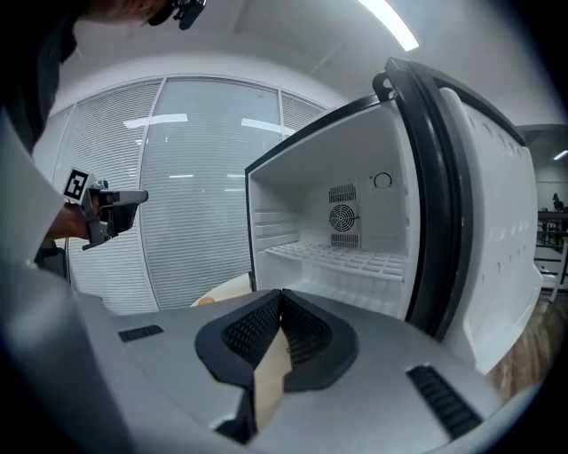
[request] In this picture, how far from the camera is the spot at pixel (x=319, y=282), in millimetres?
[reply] 467 millimetres
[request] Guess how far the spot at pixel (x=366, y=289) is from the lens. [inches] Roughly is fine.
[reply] 13 inches
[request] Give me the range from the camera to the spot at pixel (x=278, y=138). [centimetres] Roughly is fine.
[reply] 105 centimetres
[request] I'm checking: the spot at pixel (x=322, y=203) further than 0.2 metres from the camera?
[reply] Yes
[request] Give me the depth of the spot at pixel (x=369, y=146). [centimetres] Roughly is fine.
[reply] 21 centimetres
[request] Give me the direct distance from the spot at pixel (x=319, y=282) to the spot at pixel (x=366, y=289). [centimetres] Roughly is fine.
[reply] 17 centimetres
